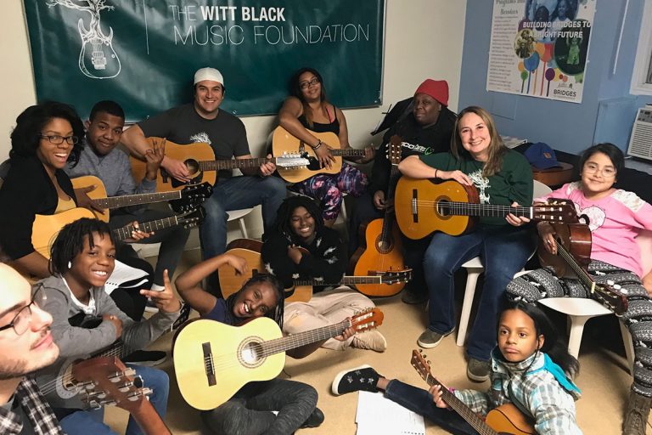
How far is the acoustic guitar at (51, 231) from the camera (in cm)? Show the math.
Opposite edges: (36, 251), (85, 208)
Actual size ≈ 26.4 cm
Apparent size = √((85 − 36)² + (251 − 208)²) = 65 px
Focal length ≈ 540 px
Depth = focal length × actual size / apparent size = 540 × 26.4 / 65 = 219.3 cm
